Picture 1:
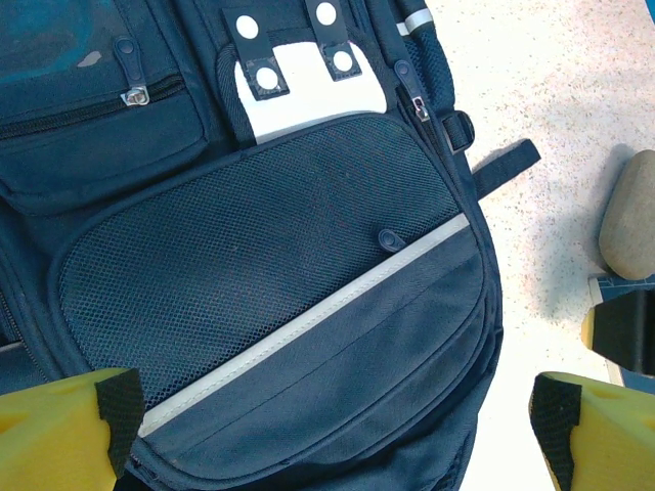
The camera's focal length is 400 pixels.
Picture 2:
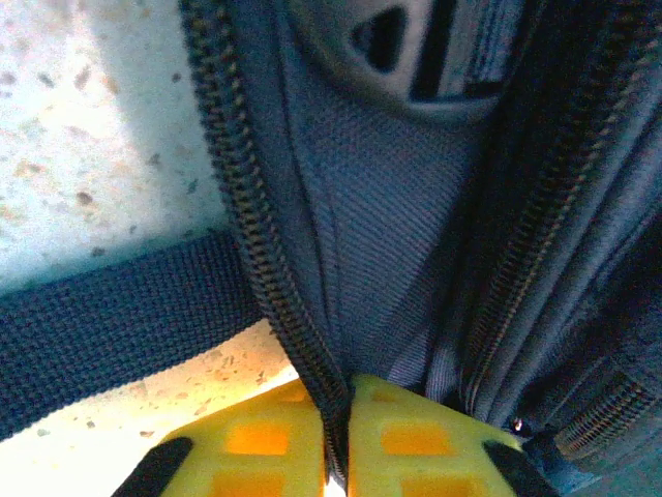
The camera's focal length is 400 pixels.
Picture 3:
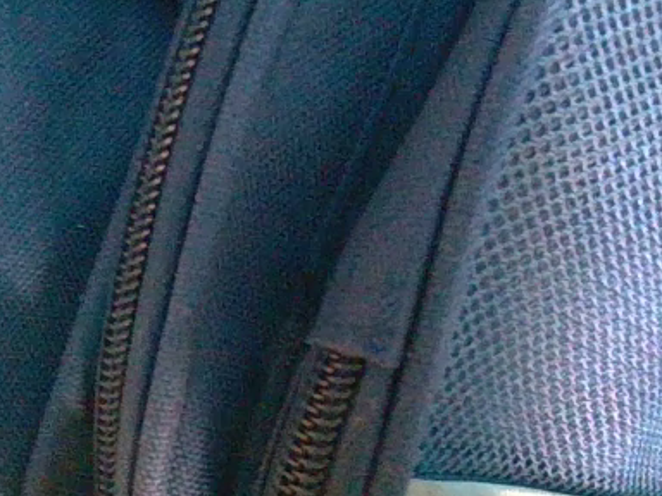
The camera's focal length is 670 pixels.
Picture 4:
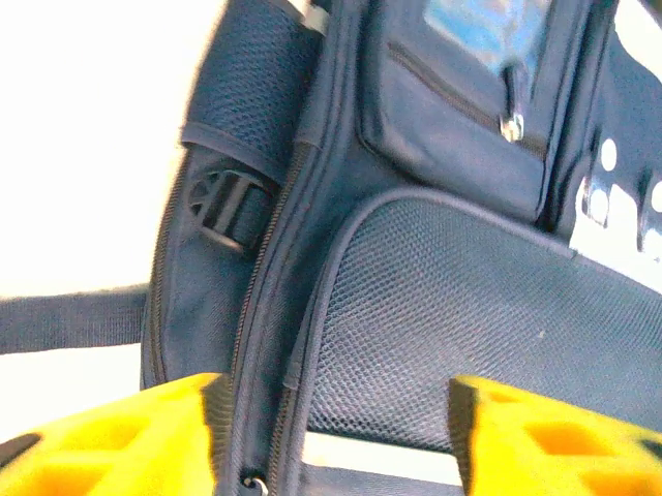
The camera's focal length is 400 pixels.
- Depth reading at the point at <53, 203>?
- about 17 centimetres
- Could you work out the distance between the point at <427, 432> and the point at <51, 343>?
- about 17 centimetres
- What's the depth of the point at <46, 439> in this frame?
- about 6 centimetres
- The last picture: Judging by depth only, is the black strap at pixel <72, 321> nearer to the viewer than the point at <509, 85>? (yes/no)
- yes
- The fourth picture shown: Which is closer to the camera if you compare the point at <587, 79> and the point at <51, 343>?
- the point at <51, 343>
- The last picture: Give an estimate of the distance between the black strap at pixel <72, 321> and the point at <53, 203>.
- about 5 centimetres
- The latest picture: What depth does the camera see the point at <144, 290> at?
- about 19 centimetres
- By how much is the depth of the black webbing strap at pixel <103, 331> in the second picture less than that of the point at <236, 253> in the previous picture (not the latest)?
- 3 centimetres
